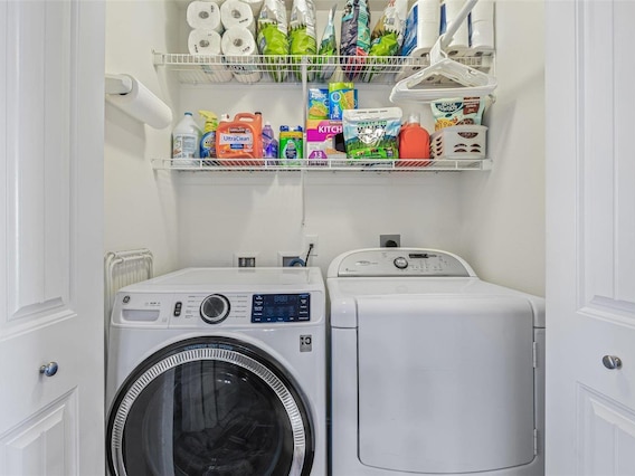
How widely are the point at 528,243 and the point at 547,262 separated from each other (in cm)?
52

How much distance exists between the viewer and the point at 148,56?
1557mm

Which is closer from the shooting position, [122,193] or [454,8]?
[122,193]

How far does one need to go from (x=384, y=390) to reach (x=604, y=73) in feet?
3.27

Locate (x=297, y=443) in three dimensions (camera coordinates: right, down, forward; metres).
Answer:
(-0.06, 0.65, 1.08)

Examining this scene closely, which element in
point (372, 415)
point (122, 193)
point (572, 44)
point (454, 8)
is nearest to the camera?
point (572, 44)

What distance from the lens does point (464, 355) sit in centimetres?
111

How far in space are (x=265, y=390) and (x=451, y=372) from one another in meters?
0.60

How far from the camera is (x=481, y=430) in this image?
1.11 metres

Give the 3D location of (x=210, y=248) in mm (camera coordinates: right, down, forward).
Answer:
(-612, 61, 1943)

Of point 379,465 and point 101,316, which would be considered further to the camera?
point 379,465

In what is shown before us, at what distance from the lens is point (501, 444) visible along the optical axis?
1118 mm

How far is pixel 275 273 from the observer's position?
62.6 inches

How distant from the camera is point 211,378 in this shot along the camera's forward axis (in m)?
1.10

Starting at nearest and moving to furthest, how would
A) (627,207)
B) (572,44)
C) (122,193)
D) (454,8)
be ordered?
(627,207) → (572,44) → (122,193) → (454,8)

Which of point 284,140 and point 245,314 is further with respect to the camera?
point 284,140

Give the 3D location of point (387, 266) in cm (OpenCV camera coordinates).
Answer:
(35, 14, 174)

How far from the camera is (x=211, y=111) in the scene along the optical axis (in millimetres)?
1943

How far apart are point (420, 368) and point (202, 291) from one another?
0.75 m

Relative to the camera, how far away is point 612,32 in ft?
2.43

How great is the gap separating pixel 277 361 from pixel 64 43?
3.27 ft

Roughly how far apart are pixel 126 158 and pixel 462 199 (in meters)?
1.71

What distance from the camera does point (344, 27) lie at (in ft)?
5.55
